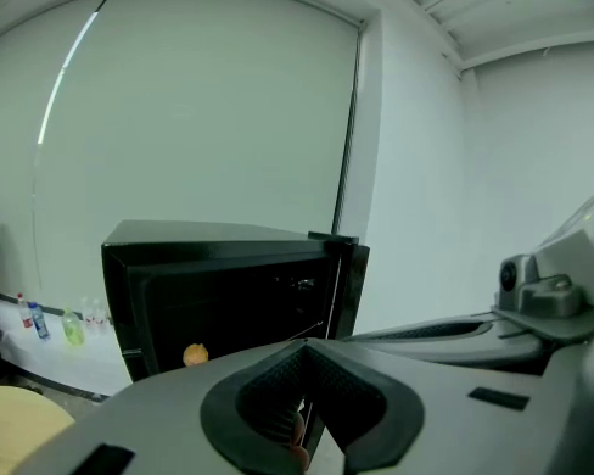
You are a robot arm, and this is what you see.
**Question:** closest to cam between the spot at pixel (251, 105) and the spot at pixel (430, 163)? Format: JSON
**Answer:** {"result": "spot at pixel (251, 105)"}

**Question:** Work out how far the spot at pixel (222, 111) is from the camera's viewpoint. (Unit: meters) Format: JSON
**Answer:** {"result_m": 0.729}

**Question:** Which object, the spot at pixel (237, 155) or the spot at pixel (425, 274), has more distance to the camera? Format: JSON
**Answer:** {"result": "spot at pixel (425, 274)"}

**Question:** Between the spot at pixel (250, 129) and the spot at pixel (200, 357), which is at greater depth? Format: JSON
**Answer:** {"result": "spot at pixel (250, 129)"}

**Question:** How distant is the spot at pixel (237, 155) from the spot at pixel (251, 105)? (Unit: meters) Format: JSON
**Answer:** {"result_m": 0.262}

